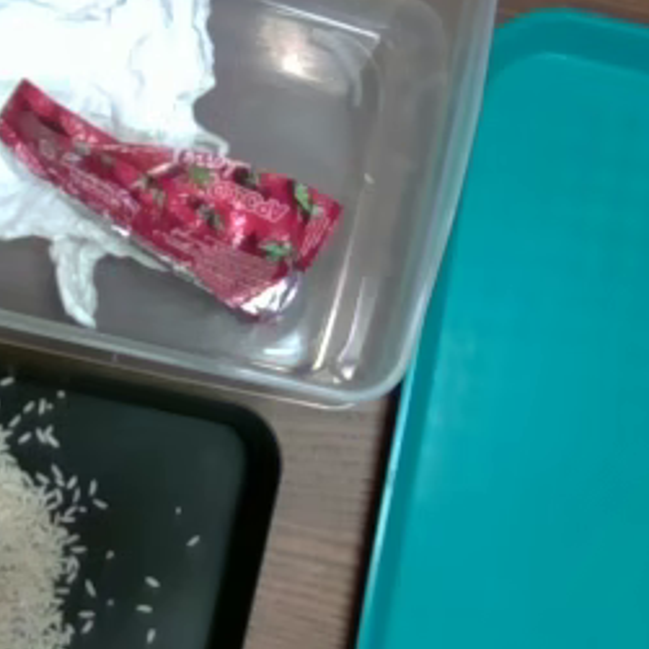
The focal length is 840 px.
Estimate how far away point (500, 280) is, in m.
0.388
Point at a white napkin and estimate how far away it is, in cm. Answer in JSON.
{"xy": [16, 76], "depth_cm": 33.1}
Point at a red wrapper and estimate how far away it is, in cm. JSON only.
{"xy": [171, 197], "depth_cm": 33.5}
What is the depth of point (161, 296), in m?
0.370
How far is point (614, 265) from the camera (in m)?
0.393
